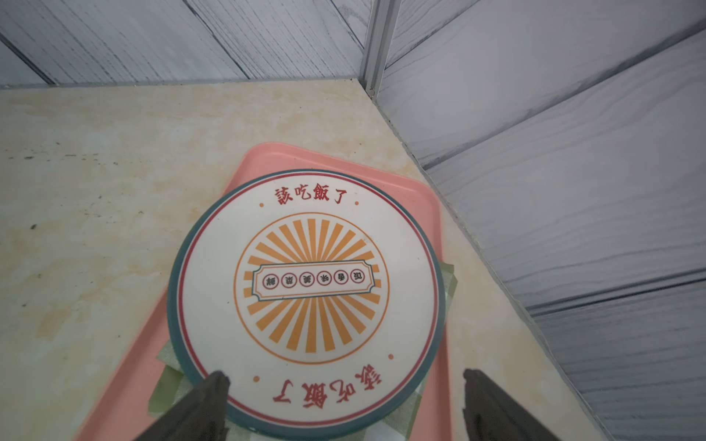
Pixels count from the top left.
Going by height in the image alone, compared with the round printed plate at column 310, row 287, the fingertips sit lower.
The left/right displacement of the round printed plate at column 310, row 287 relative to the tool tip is 3.0 centimeters to the left.
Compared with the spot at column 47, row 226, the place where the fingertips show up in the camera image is lower.
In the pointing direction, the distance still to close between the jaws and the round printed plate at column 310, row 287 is 8.8 centimeters.
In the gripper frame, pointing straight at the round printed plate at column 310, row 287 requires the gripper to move down.
